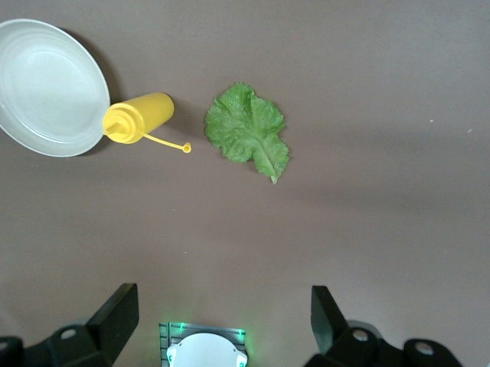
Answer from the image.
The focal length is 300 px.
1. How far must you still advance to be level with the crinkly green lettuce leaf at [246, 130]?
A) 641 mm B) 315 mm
B
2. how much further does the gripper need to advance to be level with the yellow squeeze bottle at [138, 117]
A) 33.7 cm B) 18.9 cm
B
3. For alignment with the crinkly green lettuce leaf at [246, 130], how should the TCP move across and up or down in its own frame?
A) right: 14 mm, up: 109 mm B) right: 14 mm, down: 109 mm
A
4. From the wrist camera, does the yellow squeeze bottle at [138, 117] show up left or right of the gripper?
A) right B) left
B
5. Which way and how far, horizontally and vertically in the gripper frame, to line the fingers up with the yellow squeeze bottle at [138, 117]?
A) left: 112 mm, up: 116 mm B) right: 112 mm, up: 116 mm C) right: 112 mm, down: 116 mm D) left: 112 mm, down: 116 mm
A
